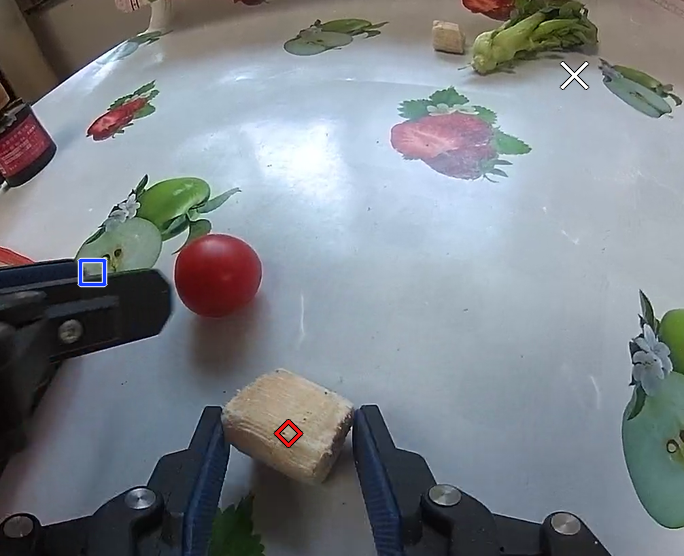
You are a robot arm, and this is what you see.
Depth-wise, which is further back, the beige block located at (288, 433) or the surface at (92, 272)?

That would be the surface at (92, 272).

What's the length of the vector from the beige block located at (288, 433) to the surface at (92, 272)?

The distance is about 0.152 meters.

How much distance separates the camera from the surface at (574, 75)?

The surface at (574, 75) sits about 0.255 meters away.

